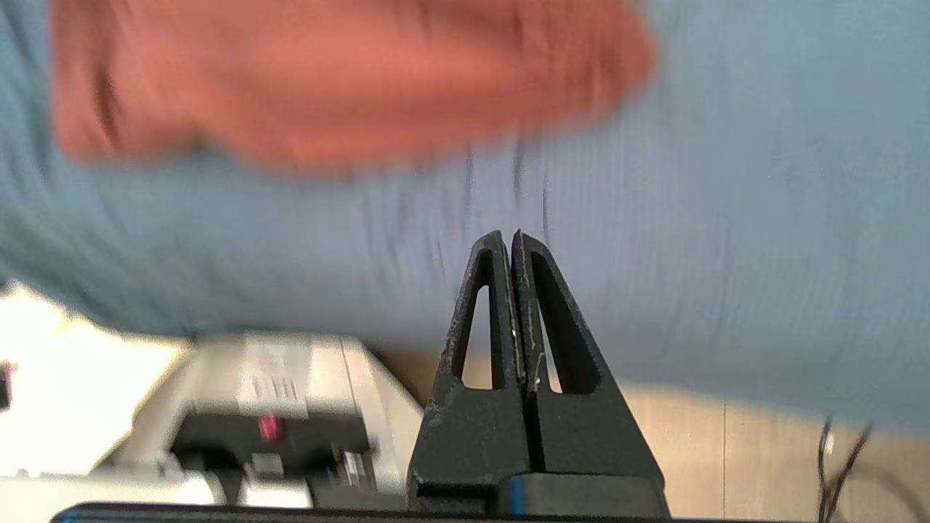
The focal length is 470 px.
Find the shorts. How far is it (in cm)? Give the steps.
Pixel: (341, 80)
Endpoints: (53, 86), (640, 86)
Apparent span = 640 - 53 = 587 px
True span ≈ 44.8 cm
Distance = focal length × true span / apparent span = 470 × 44.8 / 587 = 35.9 cm
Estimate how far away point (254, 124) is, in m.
0.34
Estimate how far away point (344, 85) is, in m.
0.33
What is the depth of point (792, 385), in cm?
36.7
